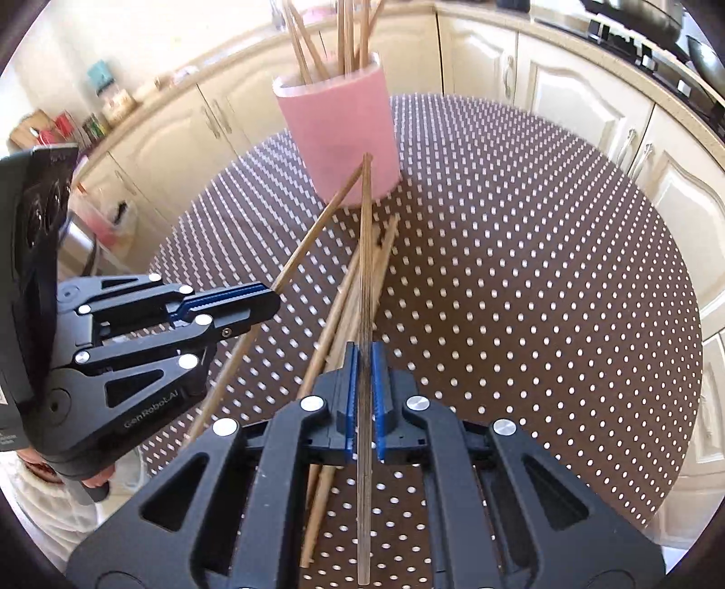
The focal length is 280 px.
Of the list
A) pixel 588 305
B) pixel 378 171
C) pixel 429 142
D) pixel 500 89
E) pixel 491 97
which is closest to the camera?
pixel 588 305

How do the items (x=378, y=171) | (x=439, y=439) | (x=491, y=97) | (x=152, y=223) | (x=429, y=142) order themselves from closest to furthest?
(x=439, y=439) < (x=378, y=171) < (x=429, y=142) < (x=491, y=97) < (x=152, y=223)

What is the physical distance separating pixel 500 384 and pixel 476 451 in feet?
0.277

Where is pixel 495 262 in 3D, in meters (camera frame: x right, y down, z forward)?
(0.087, -0.011, 0.172)

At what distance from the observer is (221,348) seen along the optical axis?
17.8 centimetres

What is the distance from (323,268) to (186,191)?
102.2cm

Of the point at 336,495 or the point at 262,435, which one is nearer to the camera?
the point at 262,435

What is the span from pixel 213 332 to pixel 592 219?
272 millimetres

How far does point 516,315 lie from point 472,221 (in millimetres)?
78

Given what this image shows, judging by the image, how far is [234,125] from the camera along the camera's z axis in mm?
786

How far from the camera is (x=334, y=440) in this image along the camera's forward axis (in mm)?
68

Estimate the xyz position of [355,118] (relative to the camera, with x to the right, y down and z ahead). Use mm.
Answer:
(-6, -105, 160)

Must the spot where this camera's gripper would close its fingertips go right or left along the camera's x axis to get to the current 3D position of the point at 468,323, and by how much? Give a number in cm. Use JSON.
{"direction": "right", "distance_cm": 6.0}

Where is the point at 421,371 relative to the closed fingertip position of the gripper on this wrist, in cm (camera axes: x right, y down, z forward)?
(3.1, 1.5, 1.8)

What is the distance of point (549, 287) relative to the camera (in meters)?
0.154

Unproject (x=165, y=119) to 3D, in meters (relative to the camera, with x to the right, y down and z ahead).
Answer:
(-0.673, -0.540, 0.646)

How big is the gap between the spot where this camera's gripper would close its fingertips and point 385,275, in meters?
0.068

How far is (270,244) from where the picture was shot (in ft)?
0.718

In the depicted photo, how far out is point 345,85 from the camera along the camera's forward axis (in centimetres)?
13.9

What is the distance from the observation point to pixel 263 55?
2.056 ft

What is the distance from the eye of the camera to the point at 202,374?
0.280 ft

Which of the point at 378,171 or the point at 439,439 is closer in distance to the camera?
the point at 439,439

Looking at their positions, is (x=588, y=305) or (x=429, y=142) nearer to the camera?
(x=588, y=305)

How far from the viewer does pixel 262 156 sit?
0.299m

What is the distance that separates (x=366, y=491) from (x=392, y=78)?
3.647 ft

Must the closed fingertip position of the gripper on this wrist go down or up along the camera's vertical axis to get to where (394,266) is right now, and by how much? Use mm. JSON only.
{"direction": "up", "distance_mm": 45}

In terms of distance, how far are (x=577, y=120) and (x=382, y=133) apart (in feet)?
2.002
